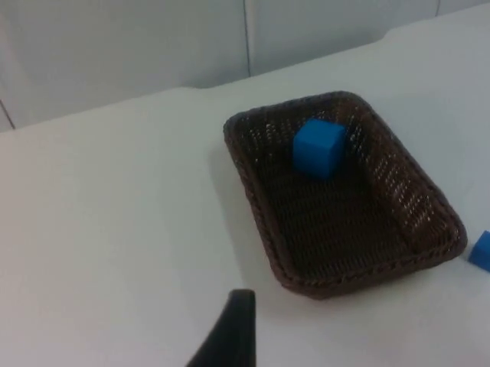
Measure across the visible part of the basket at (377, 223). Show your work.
Real size ≈ 19.4 cm
Edge pixels: (255, 219), (415, 161)
Size in pixels = √((415 − 255)² + (219 − 161)²) = 170 px
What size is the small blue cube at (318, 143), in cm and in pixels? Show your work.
Real size ≈ 7.0 cm
Edge pixels: (311, 174), (325, 120)
Size in pixels = √((325 − 311)² + (174 − 120)²) = 56 px
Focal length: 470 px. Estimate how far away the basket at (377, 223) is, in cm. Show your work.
Depth = focal length × real size ÷ size in pixels = 470 × 19.4 ÷ 170 = 53.6 cm
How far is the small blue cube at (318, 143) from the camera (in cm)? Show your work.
Depth = focal length × real size ÷ size in pixels = 470 × 7.0 ÷ 56 = 58.8 cm
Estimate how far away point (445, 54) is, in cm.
82.8
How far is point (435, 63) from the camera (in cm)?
81.1
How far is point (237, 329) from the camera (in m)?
0.126
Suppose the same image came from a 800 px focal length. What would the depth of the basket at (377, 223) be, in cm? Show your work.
Depth = focal length × real size ÷ size in pixels = 800 × 19.4 ÷ 170 = 91.3 cm
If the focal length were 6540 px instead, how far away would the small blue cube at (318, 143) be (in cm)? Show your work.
Depth = focal length × real size ÷ size in pixels = 6540 × 7.0 ÷ 56 = 817.5 cm
